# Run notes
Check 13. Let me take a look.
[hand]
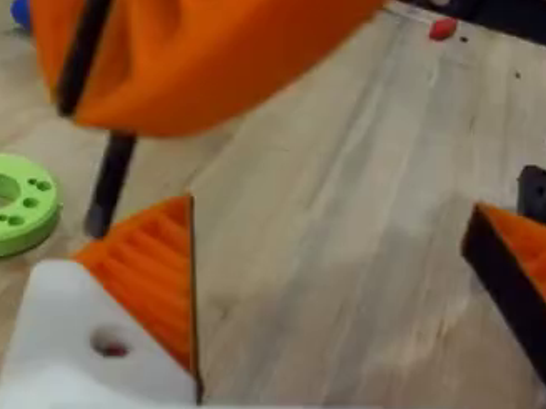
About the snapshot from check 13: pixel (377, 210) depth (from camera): 50.0 centimetres
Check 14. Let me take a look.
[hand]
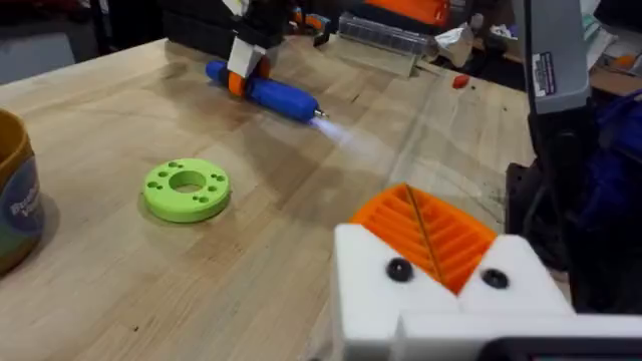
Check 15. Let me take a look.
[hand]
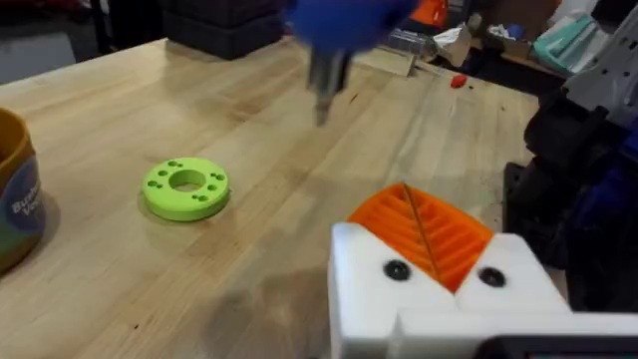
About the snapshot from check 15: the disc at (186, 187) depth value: 40.8 centimetres
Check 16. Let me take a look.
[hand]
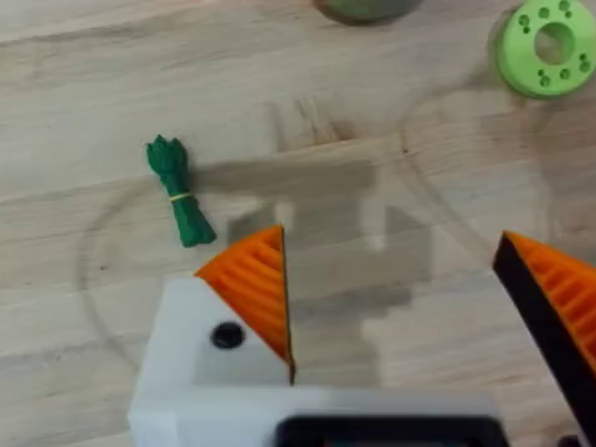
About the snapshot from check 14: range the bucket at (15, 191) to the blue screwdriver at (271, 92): 35.8 centimetres
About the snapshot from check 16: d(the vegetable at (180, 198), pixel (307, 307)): 15.4 centimetres
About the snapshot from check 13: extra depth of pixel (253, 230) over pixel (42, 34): 35.2 centimetres
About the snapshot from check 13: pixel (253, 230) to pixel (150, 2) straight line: 37.1 centimetres
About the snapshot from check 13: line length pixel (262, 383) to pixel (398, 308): 12.1 centimetres
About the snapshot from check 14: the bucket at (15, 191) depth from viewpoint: 26.9 centimetres
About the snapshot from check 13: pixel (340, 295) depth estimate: 41.3 centimetres
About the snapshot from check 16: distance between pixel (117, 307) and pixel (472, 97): 38.3 centimetres
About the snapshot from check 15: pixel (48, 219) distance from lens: 34.6 centimetres
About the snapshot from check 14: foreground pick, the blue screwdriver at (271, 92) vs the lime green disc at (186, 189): the lime green disc
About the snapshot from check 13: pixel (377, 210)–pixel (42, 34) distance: 42.8 centimetres
